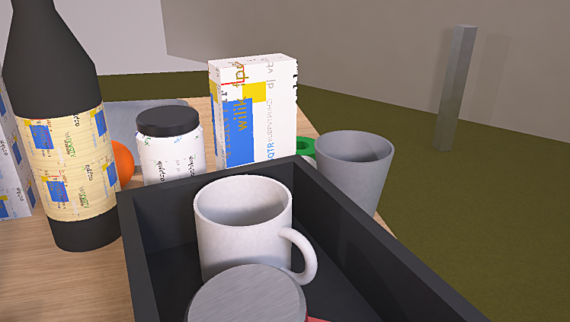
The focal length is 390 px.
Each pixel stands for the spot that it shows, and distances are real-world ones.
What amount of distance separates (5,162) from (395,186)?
2.10m

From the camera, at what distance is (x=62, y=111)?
34.3cm

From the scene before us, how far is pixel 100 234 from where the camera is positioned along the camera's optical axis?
409mm

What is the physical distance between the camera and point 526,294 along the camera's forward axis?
1544mm

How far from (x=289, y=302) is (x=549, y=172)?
8.995ft

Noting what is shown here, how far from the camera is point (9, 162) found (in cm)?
43.0

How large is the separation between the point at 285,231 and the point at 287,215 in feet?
0.05

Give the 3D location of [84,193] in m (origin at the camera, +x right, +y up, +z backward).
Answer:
(-0.198, -0.032, -0.383)

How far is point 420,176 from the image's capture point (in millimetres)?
2390

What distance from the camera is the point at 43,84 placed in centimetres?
32.8

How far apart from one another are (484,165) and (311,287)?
8.228ft

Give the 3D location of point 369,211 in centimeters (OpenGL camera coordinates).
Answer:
(9.5, -5.7, -43.9)

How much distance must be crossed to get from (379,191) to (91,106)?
307mm

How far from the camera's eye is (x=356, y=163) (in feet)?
1.29

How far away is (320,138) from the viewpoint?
45.1 cm

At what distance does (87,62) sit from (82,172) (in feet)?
0.34

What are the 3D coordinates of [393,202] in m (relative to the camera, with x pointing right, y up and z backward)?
(0.598, -0.226, -2.131)

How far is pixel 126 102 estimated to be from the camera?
0.81 m
